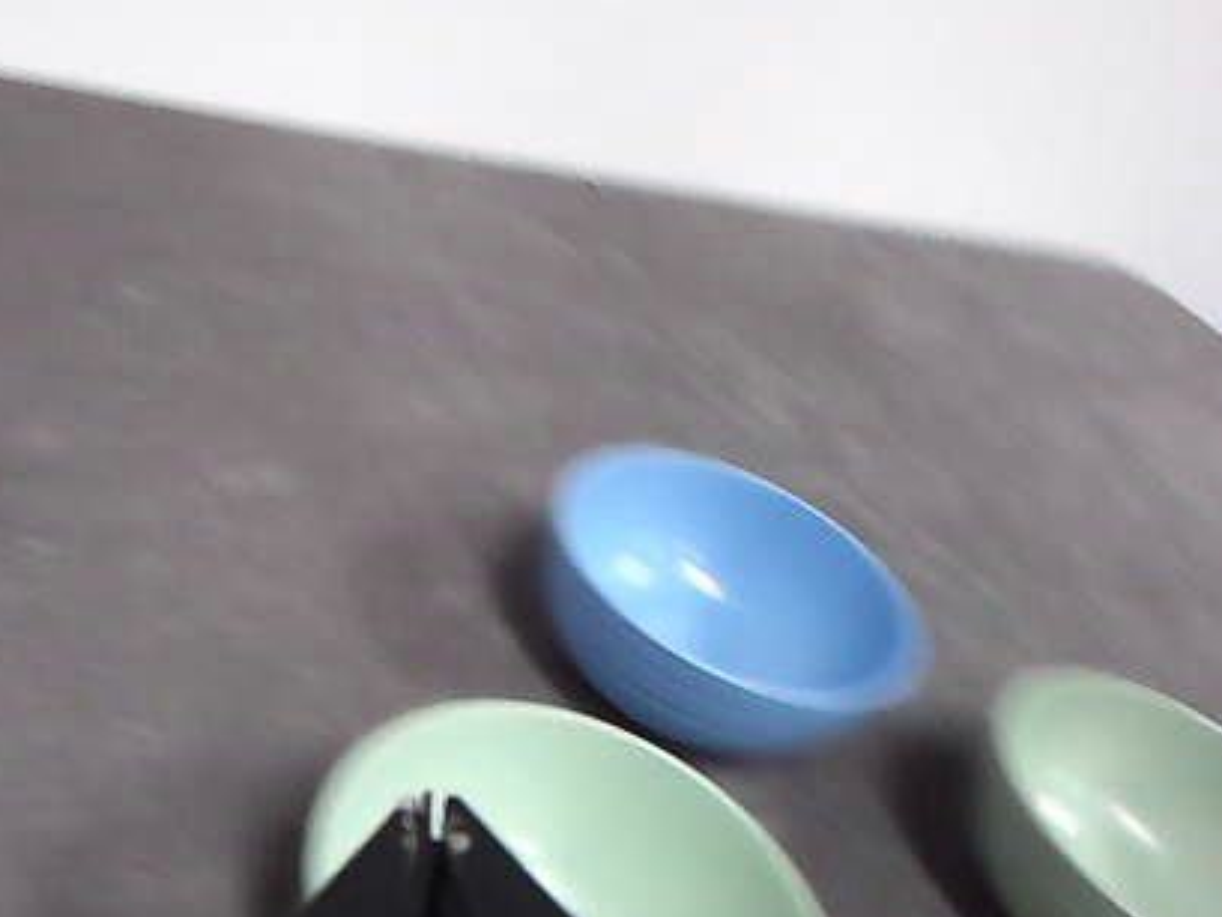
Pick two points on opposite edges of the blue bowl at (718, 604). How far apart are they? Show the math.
Real size ≈ 12.6 cm
Opposite edges: (552, 517), (886, 703)
Size in pixels = √((886 - 552)² + (703 - 517)²) = 382 px
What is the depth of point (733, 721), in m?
0.435
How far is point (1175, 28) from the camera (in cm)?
97.4
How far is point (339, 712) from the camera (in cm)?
43.5
